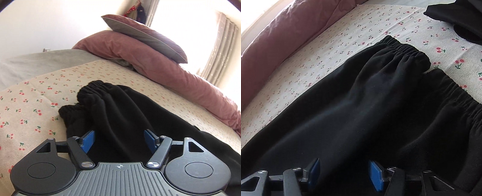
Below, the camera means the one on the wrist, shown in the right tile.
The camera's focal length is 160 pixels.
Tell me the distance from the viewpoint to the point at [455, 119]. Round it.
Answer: Somewhere near 0.12m.
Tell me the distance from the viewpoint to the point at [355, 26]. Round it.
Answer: Somewhere near 0.47m.
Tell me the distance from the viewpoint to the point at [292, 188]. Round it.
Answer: Somewhere near 0.06m.
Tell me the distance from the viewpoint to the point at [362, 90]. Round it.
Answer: Somewhere near 0.19m.
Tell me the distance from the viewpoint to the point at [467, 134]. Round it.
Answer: Somewhere near 0.11m.
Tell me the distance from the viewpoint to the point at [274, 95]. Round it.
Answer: Somewhere near 0.45m.
